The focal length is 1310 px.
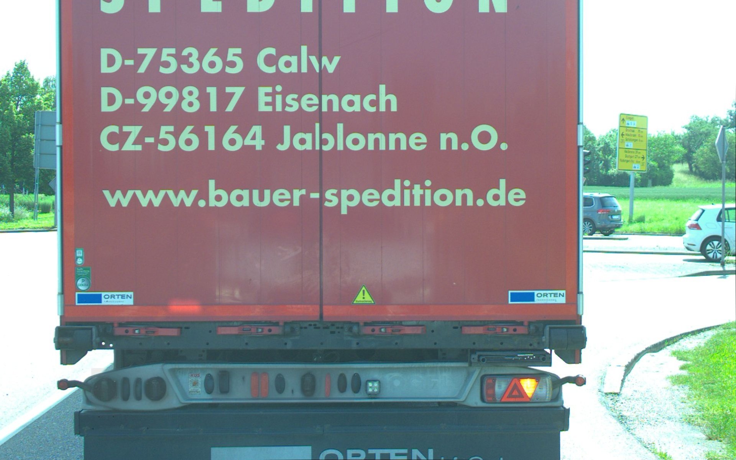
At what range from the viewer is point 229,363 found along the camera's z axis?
6.97m

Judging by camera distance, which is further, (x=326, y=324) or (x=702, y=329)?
(x=702, y=329)

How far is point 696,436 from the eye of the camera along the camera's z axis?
30.0 ft

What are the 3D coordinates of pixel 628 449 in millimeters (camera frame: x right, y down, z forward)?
(1658, 1401, 8285)

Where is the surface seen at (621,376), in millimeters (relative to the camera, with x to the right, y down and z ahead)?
(2172, 1277, 11165)

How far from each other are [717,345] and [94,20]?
32.9ft

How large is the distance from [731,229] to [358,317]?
91.4 ft

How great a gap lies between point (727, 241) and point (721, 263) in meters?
1.05

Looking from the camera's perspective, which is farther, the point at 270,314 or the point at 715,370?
the point at 715,370

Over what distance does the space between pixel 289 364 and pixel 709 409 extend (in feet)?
11.6

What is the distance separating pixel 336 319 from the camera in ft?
20.7

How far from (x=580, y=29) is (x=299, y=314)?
75.4 inches

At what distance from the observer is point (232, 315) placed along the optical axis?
6.28 meters

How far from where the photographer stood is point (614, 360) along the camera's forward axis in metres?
12.8

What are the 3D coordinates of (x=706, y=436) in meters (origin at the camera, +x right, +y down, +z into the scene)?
(2.37, 1.46, 9.13)

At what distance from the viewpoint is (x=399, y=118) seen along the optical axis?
6462 mm

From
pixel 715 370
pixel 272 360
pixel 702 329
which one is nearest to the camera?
pixel 272 360

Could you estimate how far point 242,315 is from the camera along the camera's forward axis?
6.28m

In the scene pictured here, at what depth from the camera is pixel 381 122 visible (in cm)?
645

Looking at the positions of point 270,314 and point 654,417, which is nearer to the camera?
point 270,314

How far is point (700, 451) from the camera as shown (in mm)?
8637

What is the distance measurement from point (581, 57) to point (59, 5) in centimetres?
245

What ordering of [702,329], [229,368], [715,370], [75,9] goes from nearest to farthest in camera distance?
1. [75,9]
2. [229,368]
3. [715,370]
4. [702,329]
